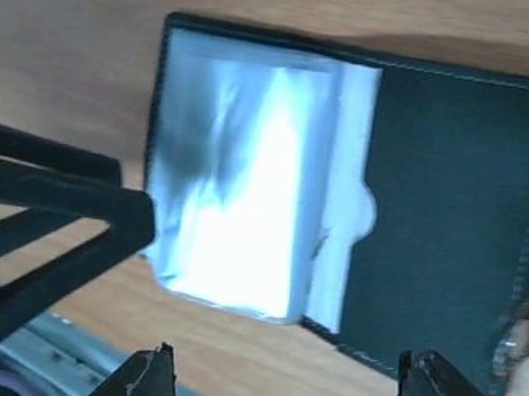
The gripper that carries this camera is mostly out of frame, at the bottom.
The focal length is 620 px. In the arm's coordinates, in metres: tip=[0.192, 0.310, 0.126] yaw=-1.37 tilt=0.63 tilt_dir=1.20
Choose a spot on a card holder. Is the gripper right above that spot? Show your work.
Card holder: pixel (354, 193)
Where the gripper would land: (470, 242)
Offset right in the picture ≈ -0.039 m
Offset up in the picture ≈ 0.011 m
Picture right, in the arm's axes = (cos(yaw), sin(yaw)) = (cos(-1.37), sin(-1.37)) = (0.199, -0.980)
Picture up, in the arm's axes = (-sin(yaw), cos(yaw)) = (0.980, 0.199)
Move = offset right * picture right + offset up * picture up = -0.039 * (0.199, -0.980) + 0.011 * (0.980, 0.199) = (0.003, 0.040) m
New position = tip + move = (0.192, 0.310) + (0.003, 0.040) = (0.195, 0.350) m
Length of the move = sqrt(0.003^2 + 0.040^2) = 0.040 m
Lined up (within 0.02 m)? 0.040 >= 0.02, so no
